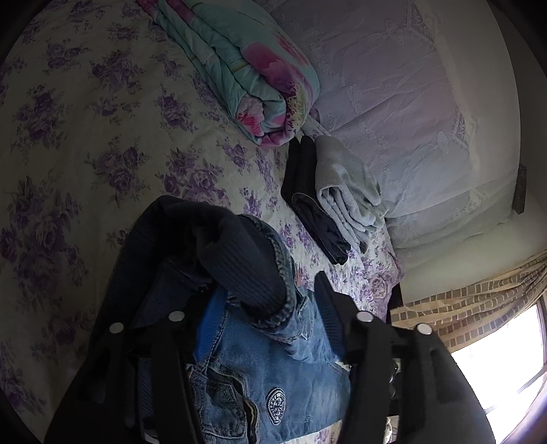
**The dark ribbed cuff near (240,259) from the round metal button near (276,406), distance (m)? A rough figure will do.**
around 0.22 m

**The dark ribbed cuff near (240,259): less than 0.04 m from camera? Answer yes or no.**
no

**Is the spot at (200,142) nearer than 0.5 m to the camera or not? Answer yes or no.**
yes

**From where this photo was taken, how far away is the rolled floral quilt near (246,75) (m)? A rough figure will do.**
around 0.25 m

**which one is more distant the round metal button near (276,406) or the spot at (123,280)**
the round metal button near (276,406)

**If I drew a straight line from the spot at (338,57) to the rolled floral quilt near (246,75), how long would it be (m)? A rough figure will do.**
around 0.45 m

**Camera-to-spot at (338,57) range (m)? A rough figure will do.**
around 0.48 m

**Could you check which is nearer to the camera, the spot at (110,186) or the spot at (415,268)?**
the spot at (110,186)

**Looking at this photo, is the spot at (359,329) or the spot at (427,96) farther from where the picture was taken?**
the spot at (427,96)

